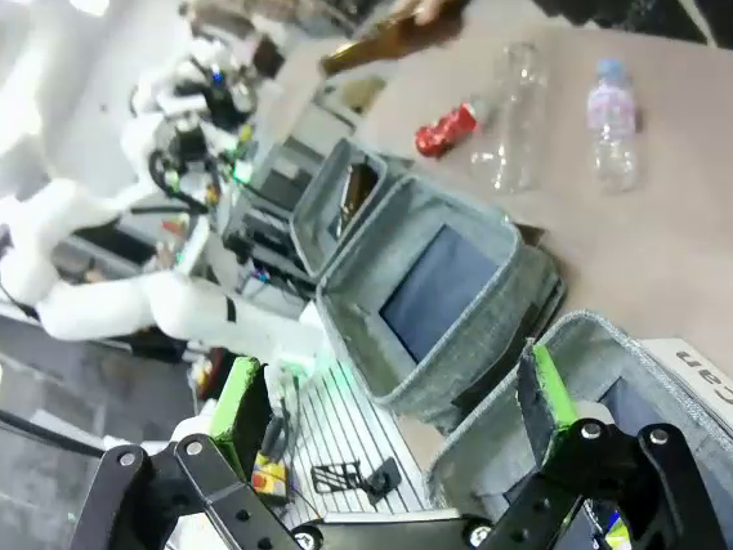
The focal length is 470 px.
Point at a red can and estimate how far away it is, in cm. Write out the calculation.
Position in the image: (448, 129)
Endpoints: (417, 149), (475, 116)
Size in pixels = √((475 - 417)² + (149 - 116)²) = 67 px
Real size ≈ 10.8 cm
Depth = focal length × real size / size in pixels = 470 × 10.8 / 67 = 75.8 cm
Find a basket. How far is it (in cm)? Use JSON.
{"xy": [570, 354], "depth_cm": 37.7}
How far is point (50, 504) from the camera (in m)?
2.752
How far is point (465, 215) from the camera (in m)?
0.609
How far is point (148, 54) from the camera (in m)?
4.547
